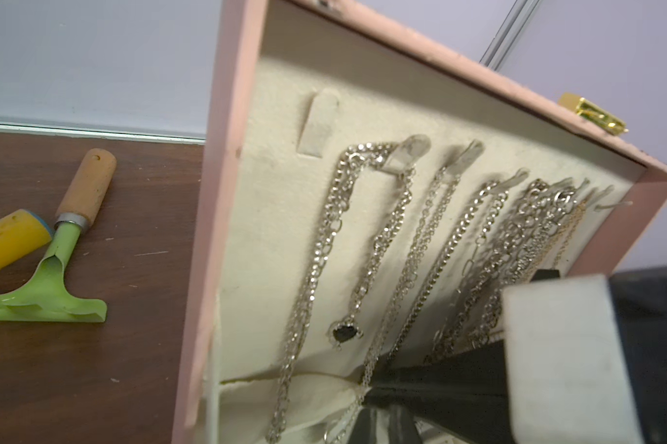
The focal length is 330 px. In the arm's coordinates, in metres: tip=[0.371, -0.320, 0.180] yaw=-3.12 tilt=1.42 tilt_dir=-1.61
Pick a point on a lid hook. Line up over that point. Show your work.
Lid hook: pixel (466, 156)
Going straight down, the gripper lands: below the image
Gap right in the image ≈ 0.006 m
Gap up in the image ≈ 0.050 m
Image right, in the arm's axes = (cos(yaw), sin(yaw)) = (cos(-3.12), sin(-3.12)) = (-1.000, -0.022)
Image up, in the arm's axes = (-sin(yaw), cos(yaw)) = (0.022, -1.000)
Move = gap right · image right + gap up · image up = 0.006 · (-1.000, -0.022) + 0.050 · (0.022, -1.000) = (-0.005, -0.050) m
Goal = tip + move = (0.371, -0.320) + (-0.005, -0.050) = (0.366, -0.370) m
Distance to move = √((-0.005)² + (-0.050)²) = 0.050 m
Lined up before the move (within 0.02 m)? 0.050 ≥ 0.02, so no
